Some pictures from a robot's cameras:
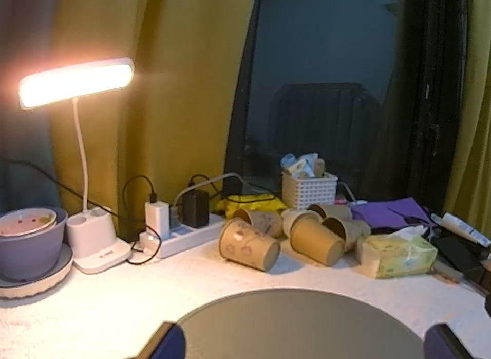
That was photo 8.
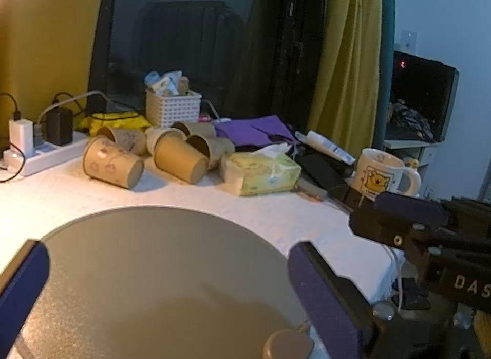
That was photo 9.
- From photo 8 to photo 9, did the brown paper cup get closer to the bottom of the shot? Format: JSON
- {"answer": "no"}
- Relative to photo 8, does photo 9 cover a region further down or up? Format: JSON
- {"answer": "down"}
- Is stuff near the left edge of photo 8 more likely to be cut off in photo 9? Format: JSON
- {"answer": "yes"}
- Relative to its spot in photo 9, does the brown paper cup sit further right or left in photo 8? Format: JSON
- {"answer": "right"}
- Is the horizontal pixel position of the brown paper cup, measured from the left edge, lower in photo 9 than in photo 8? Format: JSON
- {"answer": "yes"}
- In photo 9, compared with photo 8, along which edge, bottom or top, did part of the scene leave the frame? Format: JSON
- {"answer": "top"}
